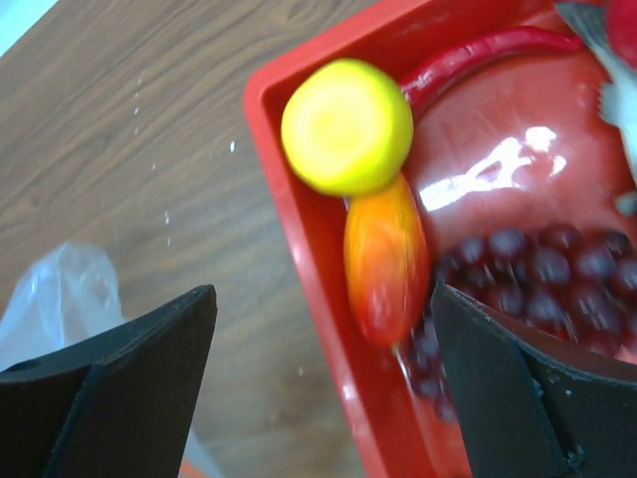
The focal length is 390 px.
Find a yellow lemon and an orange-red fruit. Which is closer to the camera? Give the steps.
Yellow lemon: pixel (348, 121), depth ≈ 20.2 cm
Orange-red fruit: pixel (388, 261), depth ≈ 22.3 cm
Depths: 20.2 < 22.3
Answer: yellow lemon
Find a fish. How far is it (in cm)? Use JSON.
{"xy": [584, 19], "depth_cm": 22.5}
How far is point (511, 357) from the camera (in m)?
0.09
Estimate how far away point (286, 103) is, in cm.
24.0
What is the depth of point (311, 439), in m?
0.33
